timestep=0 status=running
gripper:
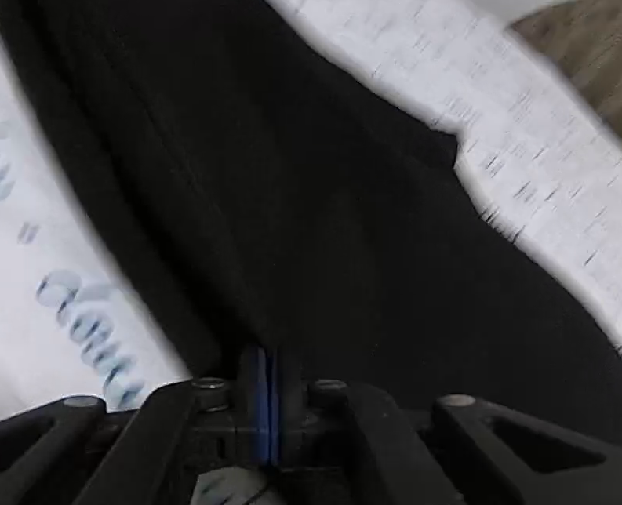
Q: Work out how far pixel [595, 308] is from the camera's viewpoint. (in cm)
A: 33.8 cm
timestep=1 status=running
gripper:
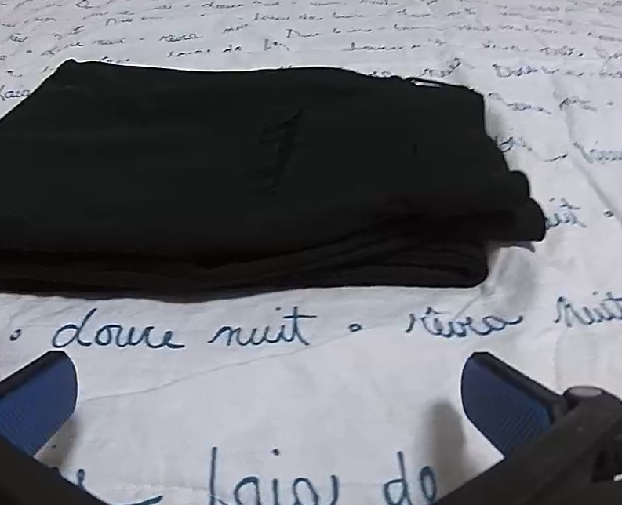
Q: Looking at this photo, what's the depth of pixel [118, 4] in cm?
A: 63.8 cm
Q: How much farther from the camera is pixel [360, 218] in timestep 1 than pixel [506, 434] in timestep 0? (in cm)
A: 12.7 cm
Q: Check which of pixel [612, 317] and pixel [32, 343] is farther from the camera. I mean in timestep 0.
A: pixel [612, 317]
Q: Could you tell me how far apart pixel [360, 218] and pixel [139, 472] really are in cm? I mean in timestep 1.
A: 11.6 cm
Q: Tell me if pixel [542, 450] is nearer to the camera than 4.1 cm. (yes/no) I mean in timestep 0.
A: no
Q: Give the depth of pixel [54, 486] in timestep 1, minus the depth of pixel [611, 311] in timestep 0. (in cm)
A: -28.7 cm
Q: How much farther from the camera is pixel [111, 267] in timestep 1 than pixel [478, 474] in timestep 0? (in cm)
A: 13.4 cm
